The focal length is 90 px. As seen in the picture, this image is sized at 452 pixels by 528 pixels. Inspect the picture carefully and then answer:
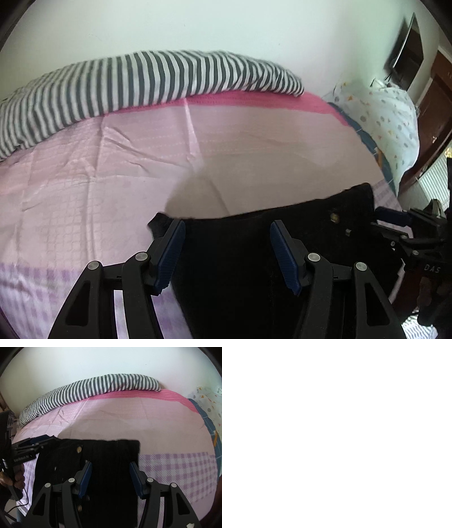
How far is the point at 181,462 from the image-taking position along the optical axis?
0.147 metres

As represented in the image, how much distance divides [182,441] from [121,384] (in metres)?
0.319

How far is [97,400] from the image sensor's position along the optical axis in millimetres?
331

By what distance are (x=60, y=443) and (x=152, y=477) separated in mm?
206

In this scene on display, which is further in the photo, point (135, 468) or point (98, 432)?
point (98, 432)

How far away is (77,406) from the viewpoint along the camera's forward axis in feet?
1.098

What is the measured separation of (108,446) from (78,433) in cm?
14.1

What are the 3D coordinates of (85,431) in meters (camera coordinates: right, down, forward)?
(-0.072, -0.031, 0.242)

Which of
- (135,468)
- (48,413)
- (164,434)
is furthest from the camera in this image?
(48,413)

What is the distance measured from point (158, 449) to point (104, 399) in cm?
27.4

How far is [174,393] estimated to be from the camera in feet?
0.987

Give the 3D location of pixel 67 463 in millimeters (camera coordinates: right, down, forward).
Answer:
(-76, 39, 137)

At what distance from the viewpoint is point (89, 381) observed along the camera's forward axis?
307mm

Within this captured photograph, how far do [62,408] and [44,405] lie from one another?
0.122 m

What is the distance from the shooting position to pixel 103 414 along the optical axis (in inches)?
10.63

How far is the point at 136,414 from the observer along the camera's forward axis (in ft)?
0.813

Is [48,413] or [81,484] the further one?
[48,413]

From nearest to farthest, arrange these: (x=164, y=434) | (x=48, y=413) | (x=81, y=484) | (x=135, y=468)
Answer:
(x=81, y=484)
(x=135, y=468)
(x=164, y=434)
(x=48, y=413)

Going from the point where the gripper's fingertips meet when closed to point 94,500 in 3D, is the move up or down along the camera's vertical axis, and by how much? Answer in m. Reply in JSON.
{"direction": "down", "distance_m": 0.053}

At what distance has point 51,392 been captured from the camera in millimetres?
363

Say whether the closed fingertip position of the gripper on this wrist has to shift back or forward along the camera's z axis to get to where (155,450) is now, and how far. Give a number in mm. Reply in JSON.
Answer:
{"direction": "forward", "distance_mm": 49}

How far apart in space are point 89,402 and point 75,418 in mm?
96

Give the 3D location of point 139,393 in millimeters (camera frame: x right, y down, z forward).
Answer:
(127, -210, 318)

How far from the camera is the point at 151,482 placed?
0.231 feet

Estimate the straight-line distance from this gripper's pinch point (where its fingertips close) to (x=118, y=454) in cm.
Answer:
2.0

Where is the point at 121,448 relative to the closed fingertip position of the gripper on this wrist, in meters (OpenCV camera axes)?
(0.017, -0.026, 0.006)
